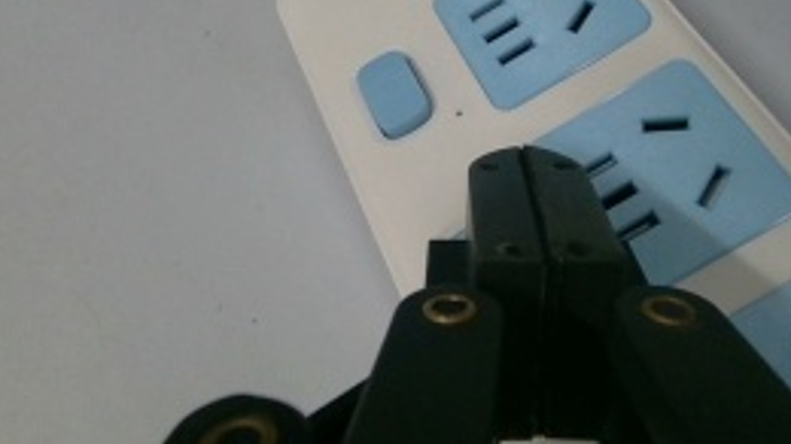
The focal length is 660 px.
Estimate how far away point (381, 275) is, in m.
0.148
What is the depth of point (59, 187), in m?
0.190
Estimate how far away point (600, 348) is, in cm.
7.4
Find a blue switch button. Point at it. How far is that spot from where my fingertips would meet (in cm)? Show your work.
Where the fingertips would meet: at (504, 190), depth ≈ 11.2 cm
Blue switch button: at (397, 98), depth ≈ 13.0 cm
Forward = object depth − fingertip depth = 13.0 − 11.2 = 1.8 cm
Right of the fingertips ≈ -2.0 cm
Down from the fingertips ≈ -1.7 cm
Distance = √(forward² + right² + down²) = √(1.8² + (-2.0)² + (-1.7)²) = 3.2 cm
